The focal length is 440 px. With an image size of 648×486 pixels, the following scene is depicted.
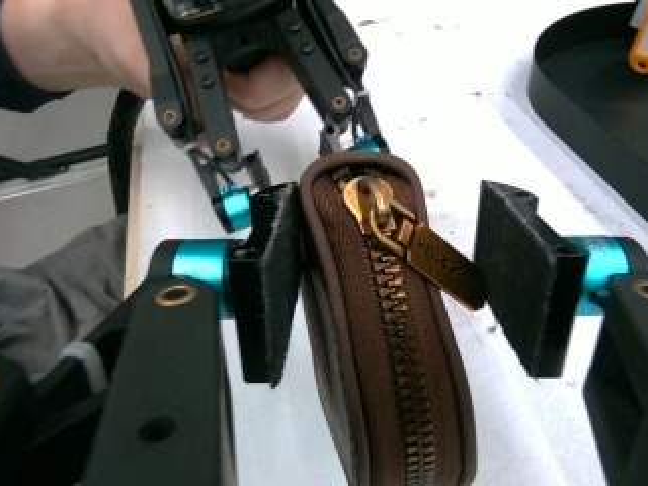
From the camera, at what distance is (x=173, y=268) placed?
3.40 inches

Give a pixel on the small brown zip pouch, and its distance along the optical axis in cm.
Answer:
(381,335), 9.4 cm

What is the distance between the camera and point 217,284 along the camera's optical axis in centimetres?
8.5

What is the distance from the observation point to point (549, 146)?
10.85 inches

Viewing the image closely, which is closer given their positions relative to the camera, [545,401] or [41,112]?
[545,401]

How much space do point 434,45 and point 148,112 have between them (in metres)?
0.26

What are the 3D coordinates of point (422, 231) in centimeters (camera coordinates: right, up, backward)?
(2.3, 0.3, -10.1)

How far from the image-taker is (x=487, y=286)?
110 mm

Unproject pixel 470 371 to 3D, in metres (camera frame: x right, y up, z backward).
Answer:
(0.065, -0.057, -0.192)

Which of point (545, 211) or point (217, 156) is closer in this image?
point (217, 156)

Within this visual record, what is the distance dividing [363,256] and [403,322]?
1.7 centimetres

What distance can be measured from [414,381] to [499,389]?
0.11 metres

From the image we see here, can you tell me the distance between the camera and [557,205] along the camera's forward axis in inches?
9.56

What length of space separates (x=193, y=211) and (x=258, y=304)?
0.23m

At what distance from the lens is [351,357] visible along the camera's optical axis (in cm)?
9.3

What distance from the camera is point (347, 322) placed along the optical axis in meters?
0.10

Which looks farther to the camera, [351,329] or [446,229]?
[446,229]

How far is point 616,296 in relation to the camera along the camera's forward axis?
71mm
